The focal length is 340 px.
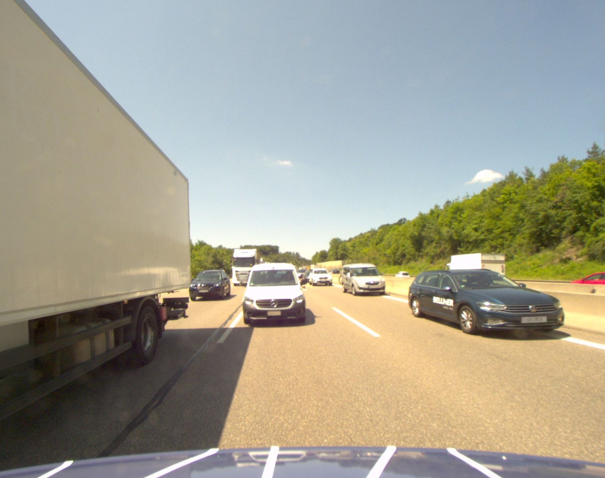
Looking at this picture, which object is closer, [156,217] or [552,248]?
[156,217]

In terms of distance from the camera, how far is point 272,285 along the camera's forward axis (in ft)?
38.3

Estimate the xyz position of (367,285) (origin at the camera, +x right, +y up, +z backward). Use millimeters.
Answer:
(3480, -2664, -19067)

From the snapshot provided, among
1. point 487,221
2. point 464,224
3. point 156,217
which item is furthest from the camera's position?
point 464,224

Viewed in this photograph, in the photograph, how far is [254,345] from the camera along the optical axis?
7482 millimetres

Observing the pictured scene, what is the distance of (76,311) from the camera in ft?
11.4

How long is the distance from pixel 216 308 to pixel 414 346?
32.6 feet

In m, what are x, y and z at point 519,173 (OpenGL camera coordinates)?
(46.19, 13.44, -80.41)

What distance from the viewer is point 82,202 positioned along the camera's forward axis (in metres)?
3.78

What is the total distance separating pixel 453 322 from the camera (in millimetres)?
8401

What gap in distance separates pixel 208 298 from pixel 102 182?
676 inches

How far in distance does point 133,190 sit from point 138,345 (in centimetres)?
243

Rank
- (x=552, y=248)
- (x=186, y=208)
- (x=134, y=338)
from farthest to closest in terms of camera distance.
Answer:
(x=552, y=248), (x=186, y=208), (x=134, y=338)

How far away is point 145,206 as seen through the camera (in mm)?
5751

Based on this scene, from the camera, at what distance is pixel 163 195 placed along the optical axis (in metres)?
6.72

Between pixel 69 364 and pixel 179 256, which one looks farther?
pixel 179 256

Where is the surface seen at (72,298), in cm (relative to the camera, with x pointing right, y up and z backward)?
(-245, -63, -341)

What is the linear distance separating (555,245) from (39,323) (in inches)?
2309

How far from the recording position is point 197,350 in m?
7.04

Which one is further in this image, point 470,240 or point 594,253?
point 470,240

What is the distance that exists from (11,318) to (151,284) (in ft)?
10.5

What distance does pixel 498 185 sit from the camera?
2767 inches

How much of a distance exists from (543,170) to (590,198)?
604 inches
